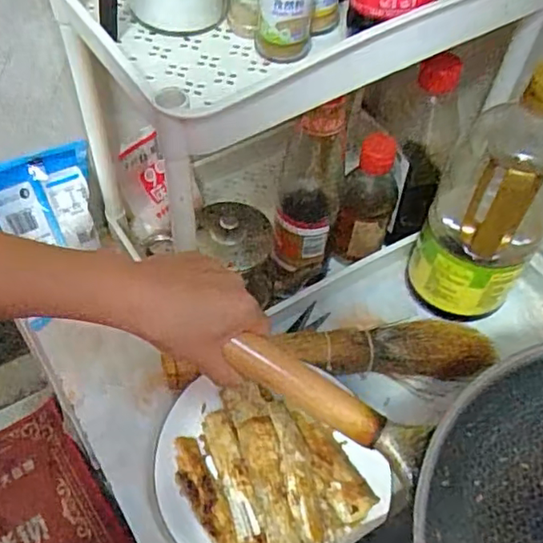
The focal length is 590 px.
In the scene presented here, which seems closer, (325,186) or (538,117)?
(538,117)

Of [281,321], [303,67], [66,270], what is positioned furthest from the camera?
[281,321]

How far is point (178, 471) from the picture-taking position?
48.4 cm

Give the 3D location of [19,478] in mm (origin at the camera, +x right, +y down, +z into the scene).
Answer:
(-528, 434, 1178)

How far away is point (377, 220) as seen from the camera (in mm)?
599

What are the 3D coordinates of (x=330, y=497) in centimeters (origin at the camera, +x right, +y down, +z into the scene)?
(4.7, 18.4, 48.3)

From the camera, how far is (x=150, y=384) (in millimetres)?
566

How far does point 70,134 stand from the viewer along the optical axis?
0.56 meters

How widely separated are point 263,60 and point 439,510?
34.7 cm

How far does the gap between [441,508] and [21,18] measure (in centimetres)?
49.3

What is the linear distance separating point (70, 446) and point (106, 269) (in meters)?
1.00

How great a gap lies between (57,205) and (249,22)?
0.863ft

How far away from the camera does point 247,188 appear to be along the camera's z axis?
722 mm

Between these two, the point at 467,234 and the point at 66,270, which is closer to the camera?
the point at 66,270

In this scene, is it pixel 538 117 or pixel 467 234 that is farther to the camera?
pixel 467 234

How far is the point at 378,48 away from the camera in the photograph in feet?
1.33

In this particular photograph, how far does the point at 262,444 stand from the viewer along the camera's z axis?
479 mm

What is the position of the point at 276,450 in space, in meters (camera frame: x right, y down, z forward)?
(0.003, 0.144, 0.474)

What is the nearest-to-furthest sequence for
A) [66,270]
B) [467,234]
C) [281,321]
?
[66,270]
[467,234]
[281,321]

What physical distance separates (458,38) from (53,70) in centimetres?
33.1

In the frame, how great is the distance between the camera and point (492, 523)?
1.443 ft

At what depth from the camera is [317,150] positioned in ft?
1.81

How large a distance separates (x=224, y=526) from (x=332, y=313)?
26.8cm
